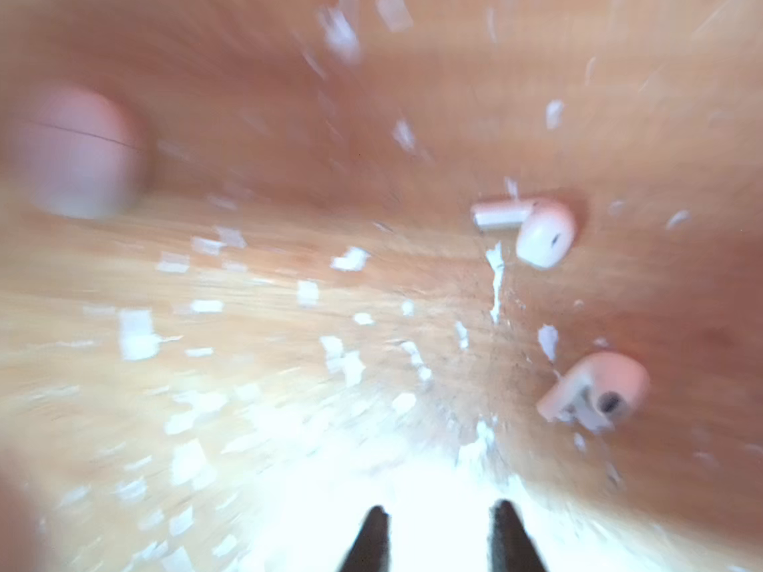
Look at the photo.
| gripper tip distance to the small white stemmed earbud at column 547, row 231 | 8.0 cm |
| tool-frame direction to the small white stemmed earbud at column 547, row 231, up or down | up |
